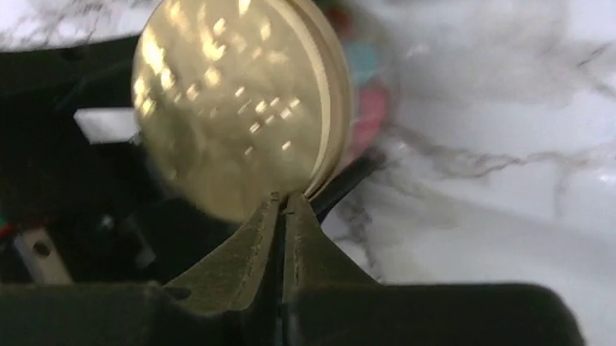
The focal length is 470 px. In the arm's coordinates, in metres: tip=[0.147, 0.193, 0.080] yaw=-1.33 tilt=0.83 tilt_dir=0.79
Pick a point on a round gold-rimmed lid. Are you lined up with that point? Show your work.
Round gold-rimmed lid: pixel (233, 93)
Where the gripper would land if lowered vertically: (369, 160)
Gap right in the picture ≈ -0.019 m
Gap up in the picture ≈ 0.035 m
Picture right, in the arm's axes = (cos(yaw), sin(yaw)) = (cos(-1.33), sin(-1.33)) = (0.238, -0.971)
Picture up, in the arm's axes = (-sin(yaw), cos(yaw)) = (0.971, 0.238)
Move = gap right × picture right + gap up × picture up = -0.019 × (0.238, -0.971) + 0.035 × (0.971, 0.238) = (0.029, 0.027) m
New position = tip + move = (0.147, 0.193) + (0.029, 0.027) = (0.176, 0.220) m
Distance to move = √(0.029² + 0.027²) = 0.040 m
Lined up (within 0.02 m)? 0.040 ≥ 0.02, so no
